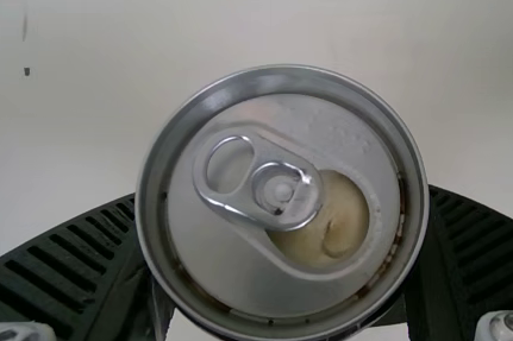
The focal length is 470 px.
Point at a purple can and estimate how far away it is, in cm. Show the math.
Pixel: (199, 237)
Edge pixels: (217, 335), (347, 77)
Size in the image = √((347 - 217)² + (335 - 77)²) = 289 px
Physical size ≈ 6.3 cm
Depth = focal length × physical size / size in the image = 470 × 6.3 / 289 = 10.2 cm
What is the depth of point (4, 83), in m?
0.34
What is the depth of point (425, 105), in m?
0.38
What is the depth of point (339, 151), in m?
0.11
